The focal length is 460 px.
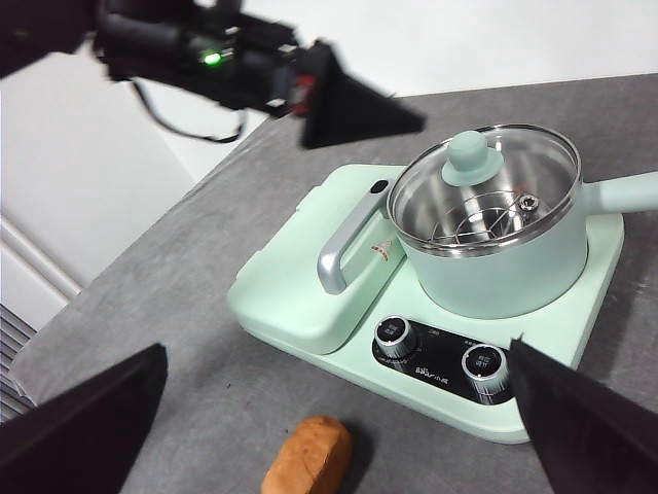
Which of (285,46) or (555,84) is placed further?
(555,84)

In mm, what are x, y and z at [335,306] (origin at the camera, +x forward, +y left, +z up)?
(441, 2, -58)

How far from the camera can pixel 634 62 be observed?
2.103ft

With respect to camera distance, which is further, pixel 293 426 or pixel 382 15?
pixel 382 15

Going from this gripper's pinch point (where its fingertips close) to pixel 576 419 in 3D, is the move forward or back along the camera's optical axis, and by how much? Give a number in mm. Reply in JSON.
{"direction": "back", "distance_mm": 31}

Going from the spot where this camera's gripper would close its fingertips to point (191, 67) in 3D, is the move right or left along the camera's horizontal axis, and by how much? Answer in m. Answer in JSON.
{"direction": "left", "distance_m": 0.099}

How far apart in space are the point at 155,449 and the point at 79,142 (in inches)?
45.68

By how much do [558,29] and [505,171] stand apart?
41.3cm

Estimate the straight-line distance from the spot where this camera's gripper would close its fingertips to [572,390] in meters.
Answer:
0.055

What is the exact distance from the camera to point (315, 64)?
0.313 metres

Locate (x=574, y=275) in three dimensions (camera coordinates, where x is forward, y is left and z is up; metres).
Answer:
(0.384, -0.195, -0.025)

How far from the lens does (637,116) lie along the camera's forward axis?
587 mm

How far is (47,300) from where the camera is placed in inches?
56.09

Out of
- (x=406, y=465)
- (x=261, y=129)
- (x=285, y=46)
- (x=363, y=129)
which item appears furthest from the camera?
(x=261, y=129)

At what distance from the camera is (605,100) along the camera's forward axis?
0.636 m

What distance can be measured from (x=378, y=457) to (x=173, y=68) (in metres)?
0.354

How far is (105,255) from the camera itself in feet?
4.975

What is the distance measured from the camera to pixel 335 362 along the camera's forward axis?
0.433 meters

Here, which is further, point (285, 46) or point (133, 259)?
point (133, 259)

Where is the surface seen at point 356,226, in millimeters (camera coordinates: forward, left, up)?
(456, -19, 18)

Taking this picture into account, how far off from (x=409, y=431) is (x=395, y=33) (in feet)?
2.197

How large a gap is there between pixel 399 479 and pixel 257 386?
0.659ft

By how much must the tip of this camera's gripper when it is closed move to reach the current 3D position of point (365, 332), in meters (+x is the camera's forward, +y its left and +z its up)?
(0.321, -0.026, -0.054)

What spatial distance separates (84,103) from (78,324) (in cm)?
85.8

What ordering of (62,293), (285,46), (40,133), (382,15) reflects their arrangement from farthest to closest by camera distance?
(62,293) > (40,133) > (382,15) > (285,46)

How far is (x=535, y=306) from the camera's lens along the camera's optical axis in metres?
0.383

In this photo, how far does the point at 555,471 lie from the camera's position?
0.330 feet
